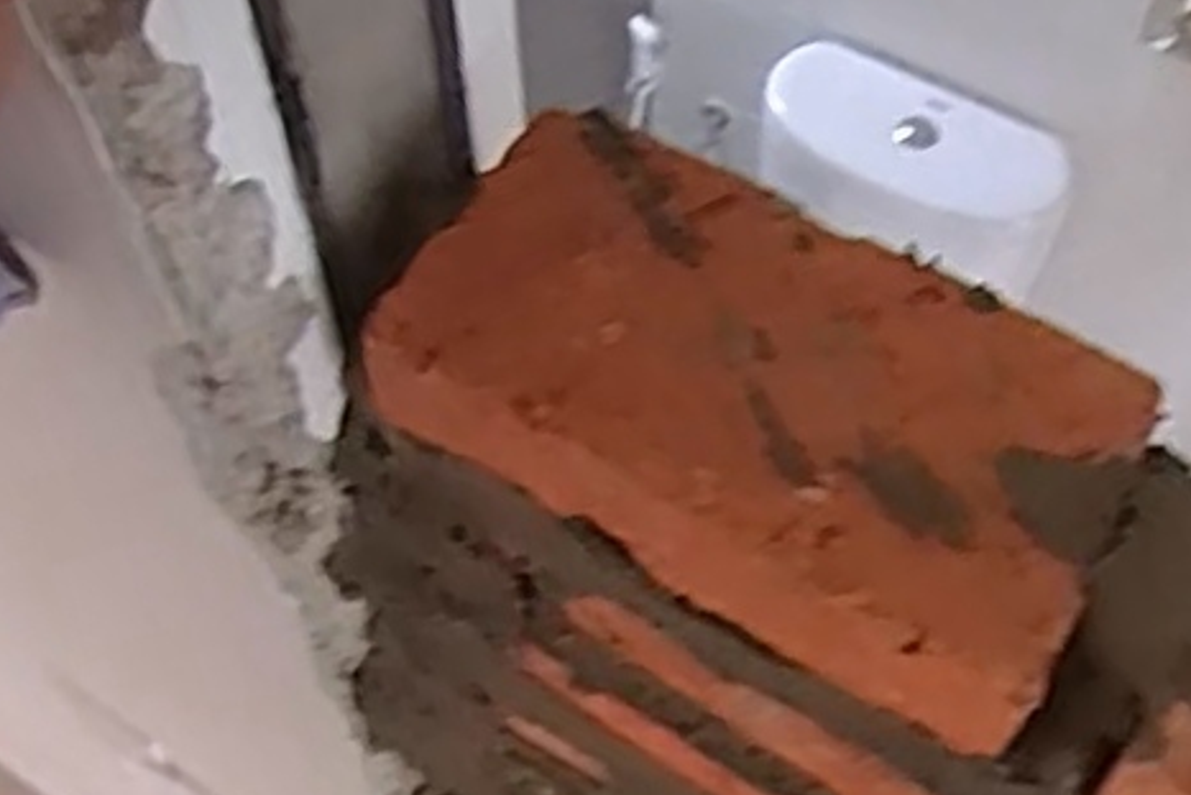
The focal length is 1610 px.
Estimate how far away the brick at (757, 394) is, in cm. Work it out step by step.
Edges: (401, 273), (1083, 609)
Actual size ≈ 20.5 cm
Apparent size = √((1083 − 401)² + (609 − 273)²) = 760 px
Distance from the camera = focal length × actual size / apparent size = 1610 × 20.5 / 760 = 43.4 cm
